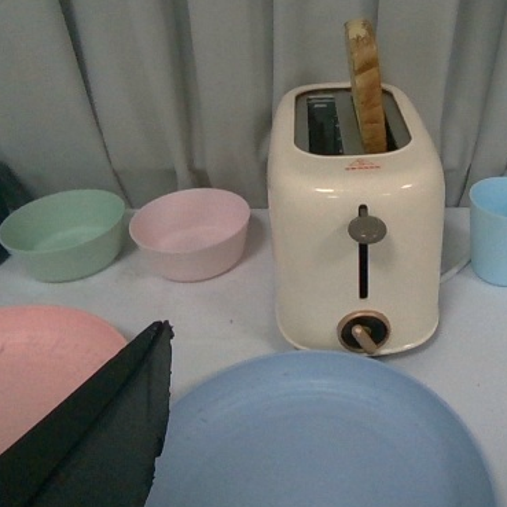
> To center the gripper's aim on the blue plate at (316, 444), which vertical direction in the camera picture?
down
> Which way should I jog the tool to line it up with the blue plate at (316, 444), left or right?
left
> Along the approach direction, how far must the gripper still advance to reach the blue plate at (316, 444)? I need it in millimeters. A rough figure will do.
158
